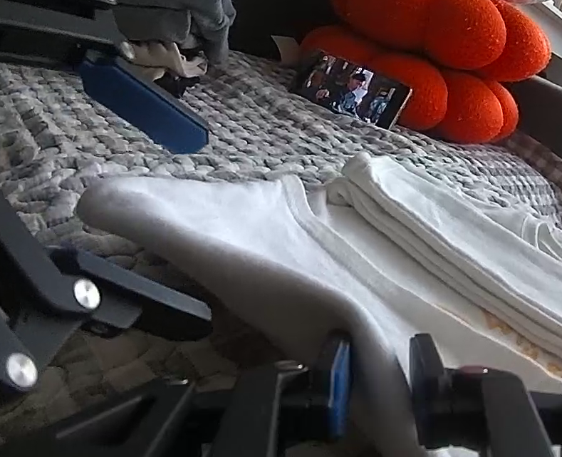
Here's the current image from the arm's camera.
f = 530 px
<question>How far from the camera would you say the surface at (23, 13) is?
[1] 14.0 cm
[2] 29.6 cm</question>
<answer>1</answer>
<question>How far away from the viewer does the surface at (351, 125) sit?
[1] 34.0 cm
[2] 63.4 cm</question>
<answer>2</answer>
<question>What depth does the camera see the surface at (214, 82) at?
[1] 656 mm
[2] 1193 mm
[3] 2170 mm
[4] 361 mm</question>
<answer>1</answer>
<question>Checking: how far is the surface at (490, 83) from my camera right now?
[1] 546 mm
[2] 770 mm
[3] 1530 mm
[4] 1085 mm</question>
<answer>2</answer>
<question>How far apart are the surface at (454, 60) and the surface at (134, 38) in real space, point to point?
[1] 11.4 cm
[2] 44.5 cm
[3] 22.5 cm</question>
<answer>2</answer>
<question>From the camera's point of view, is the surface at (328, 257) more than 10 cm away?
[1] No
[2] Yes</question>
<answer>2</answer>
